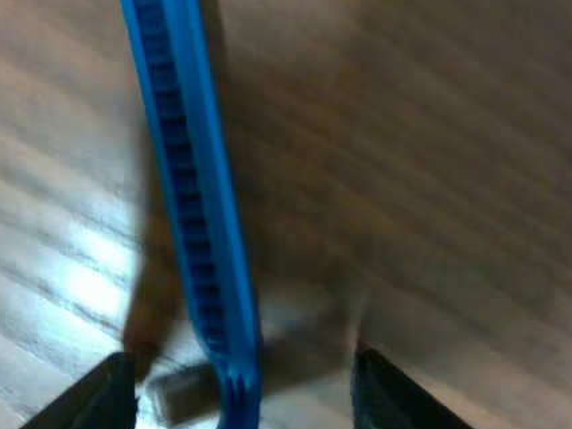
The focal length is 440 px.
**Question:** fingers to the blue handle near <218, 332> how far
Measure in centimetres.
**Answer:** 1.0 cm

